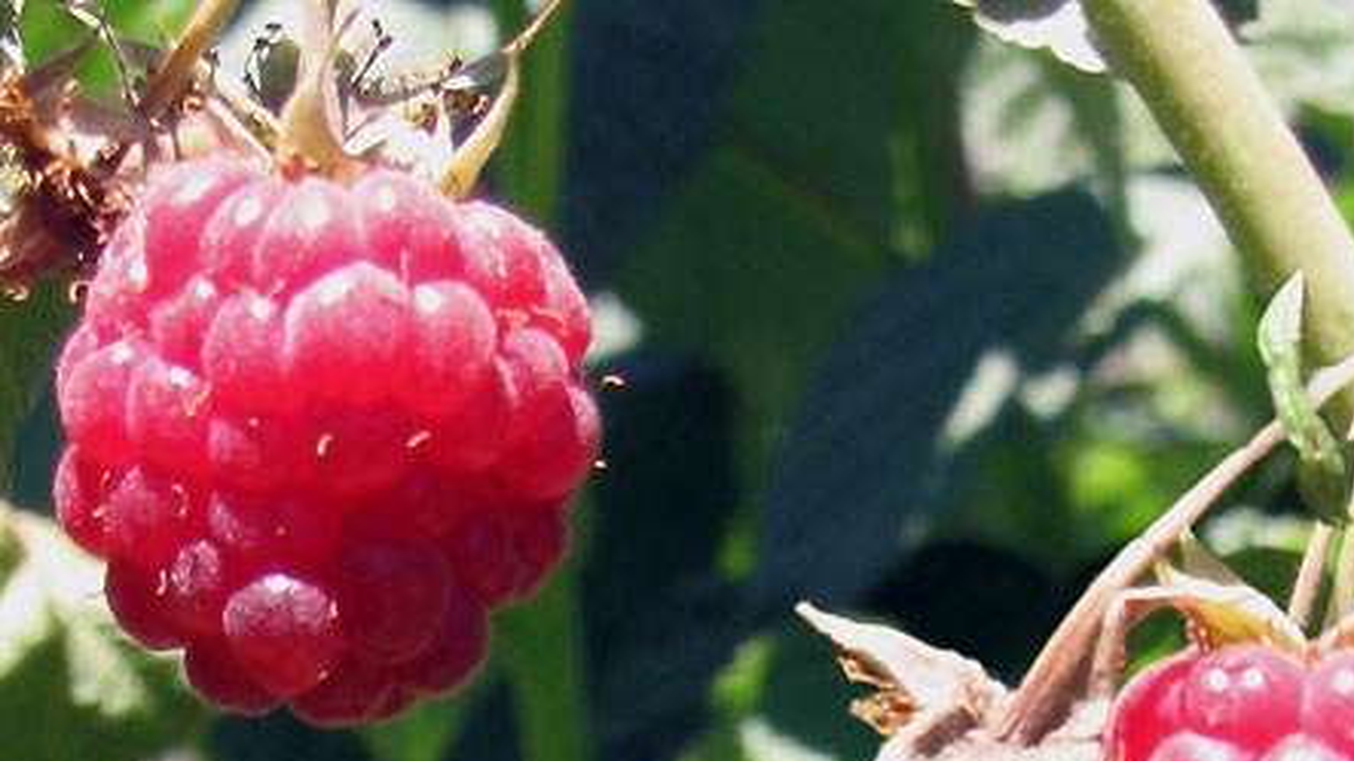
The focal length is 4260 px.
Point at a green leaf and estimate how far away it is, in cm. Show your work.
Pixel: (921, 392)
Opposite edges: (756, 597), (1080, 194)
Apparent size = √((1080 - 756)² + (597 - 194)²) = 517 px
Physical size ≈ 3.3 cm
Distance from the camera = focal length · physical size / apparent size = 4260 · 3.3 / 517 = 27.2 cm
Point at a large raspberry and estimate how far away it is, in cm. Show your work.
Pixel: (325, 432)
Opposite edges: (319, 719), (325, 181)
Apparent size = √((325 - 319)² + (719 - 181)²) = 538 px
Physical size ≈ 2.1 cm
Distance from the camera = focal length · physical size / apparent size = 4260 · 2.1 / 538 = 16.6 cm
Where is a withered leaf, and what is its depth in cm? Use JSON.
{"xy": [976, 753], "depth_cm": 16.6}
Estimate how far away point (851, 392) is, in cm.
27.1
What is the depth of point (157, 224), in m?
0.171
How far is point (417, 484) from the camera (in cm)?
17.1
